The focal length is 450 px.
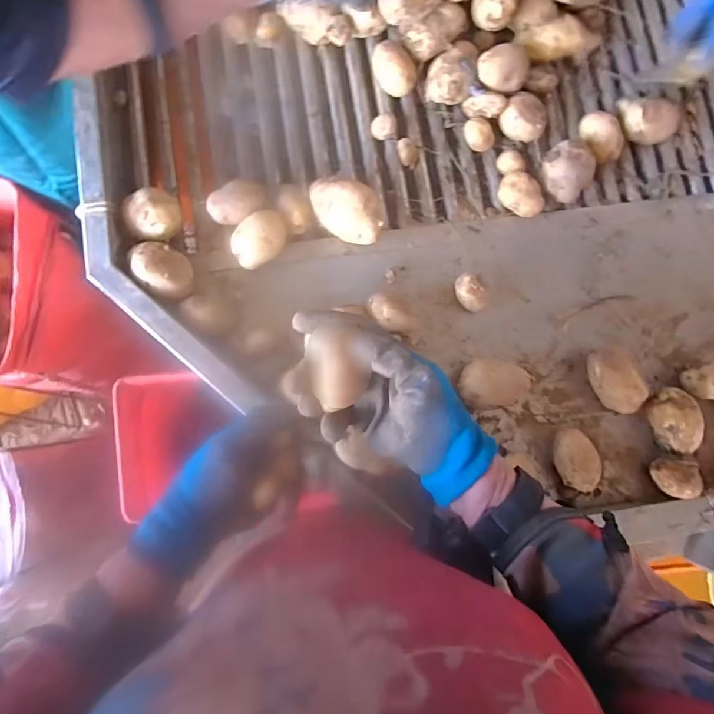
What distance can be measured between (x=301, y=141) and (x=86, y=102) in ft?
0.787

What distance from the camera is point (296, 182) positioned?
1.777ft

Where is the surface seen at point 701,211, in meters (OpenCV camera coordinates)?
(0.454, -0.194, 0.599)

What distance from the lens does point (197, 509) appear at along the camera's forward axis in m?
0.348

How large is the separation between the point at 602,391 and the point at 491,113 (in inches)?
14.02

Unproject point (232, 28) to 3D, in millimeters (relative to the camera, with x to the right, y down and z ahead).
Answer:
(-153, -406, 525)

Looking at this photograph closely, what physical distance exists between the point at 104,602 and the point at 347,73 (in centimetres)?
60.9

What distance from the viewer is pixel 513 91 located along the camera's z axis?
21.13 inches

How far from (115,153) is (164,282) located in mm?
176

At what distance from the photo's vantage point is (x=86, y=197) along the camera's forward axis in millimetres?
458

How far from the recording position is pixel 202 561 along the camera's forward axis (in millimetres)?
344

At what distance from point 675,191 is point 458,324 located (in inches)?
13.57

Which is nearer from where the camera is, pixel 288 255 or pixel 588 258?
pixel 288 255

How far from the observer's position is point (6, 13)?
28.3 centimetres

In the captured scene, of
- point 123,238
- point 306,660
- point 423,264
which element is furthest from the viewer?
point 423,264

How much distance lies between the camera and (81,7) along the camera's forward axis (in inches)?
12.27

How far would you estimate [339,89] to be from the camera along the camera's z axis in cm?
55.7

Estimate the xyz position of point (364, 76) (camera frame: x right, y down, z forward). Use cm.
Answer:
(1.0, -36.7, 56.5)

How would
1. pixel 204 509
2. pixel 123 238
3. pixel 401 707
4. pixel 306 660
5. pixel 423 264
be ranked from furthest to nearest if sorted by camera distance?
pixel 423 264 → pixel 123 238 → pixel 204 509 → pixel 306 660 → pixel 401 707

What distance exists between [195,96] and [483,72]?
353 millimetres

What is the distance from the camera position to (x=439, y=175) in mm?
564

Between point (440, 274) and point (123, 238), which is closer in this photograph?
point (123, 238)

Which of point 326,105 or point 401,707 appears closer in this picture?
point 401,707
